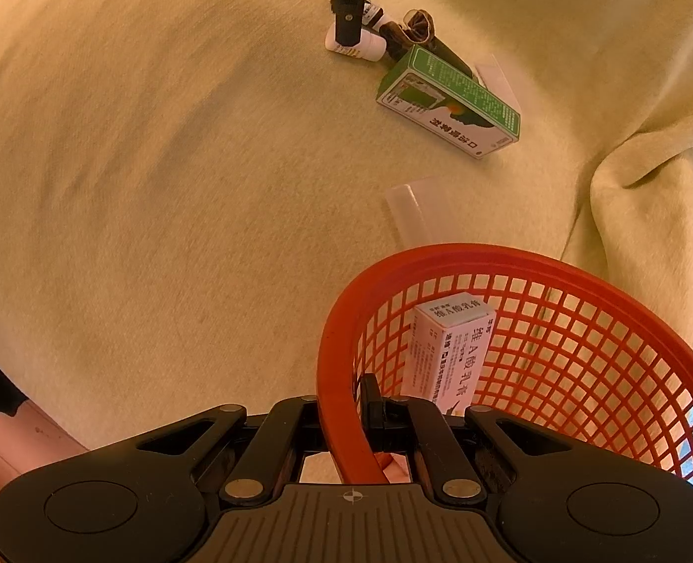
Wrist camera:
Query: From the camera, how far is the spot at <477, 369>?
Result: 183 mm.
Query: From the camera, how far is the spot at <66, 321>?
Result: 180 mm.
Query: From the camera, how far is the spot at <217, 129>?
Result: 228 mm.
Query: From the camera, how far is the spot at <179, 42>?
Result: 218 mm.
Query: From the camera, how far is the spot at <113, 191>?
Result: 198 mm.
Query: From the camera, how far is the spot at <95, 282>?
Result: 190 mm.
